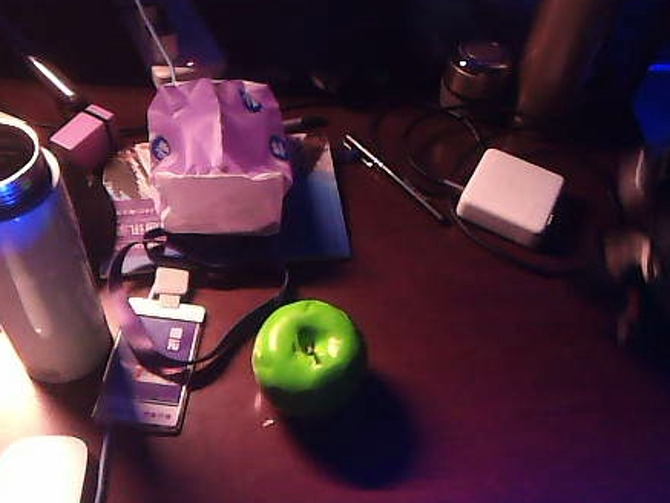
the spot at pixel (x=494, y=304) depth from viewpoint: 58.4 cm
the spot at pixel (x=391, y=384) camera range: 53.1 cm
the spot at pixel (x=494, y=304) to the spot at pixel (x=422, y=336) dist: 7.2 cm
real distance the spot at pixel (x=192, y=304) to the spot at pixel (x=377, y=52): 36.9 cm
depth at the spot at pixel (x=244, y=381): 52.4 cm
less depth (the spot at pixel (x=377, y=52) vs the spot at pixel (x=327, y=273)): the spot at pixel (x=327, y=273)
